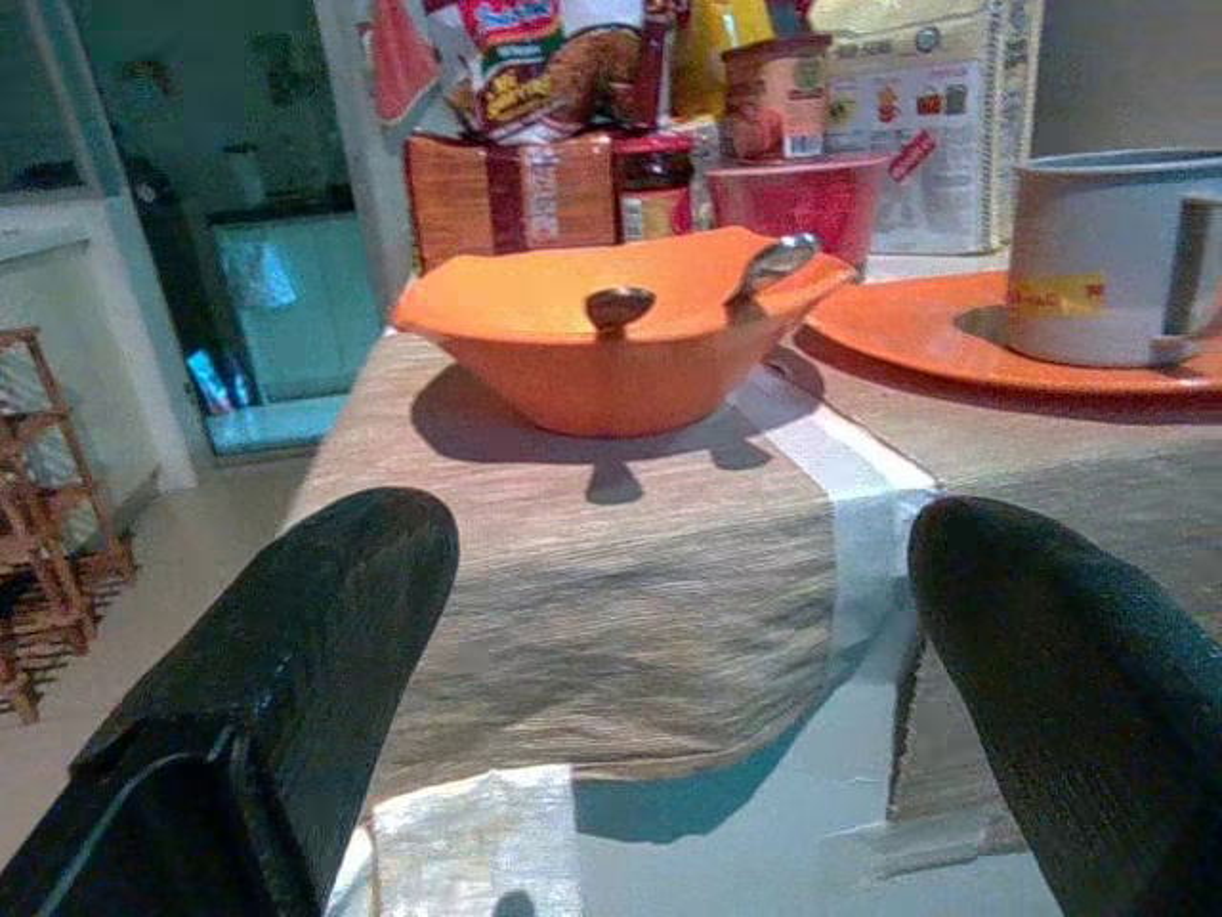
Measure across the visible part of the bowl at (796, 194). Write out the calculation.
Physical size ≈ 11.3 cm
Edges: (707, 175), (873, 212)
Size in the image = √((873 − 707)² + (212 − 175)²) = 170 px
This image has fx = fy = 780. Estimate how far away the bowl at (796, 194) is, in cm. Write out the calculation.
Depth = focal length × physical size ÷ size in the image = 780 × 11.3 ÷ 170 = 51.8 cm
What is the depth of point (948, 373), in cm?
30.7
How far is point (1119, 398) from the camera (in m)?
0.29
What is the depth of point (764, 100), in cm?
51.8
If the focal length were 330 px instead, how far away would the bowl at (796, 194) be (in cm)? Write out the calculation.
Depth = focal length × physical size ÷ size in the image = 330 × 11.3 ÷ 170 = 21.9 cm
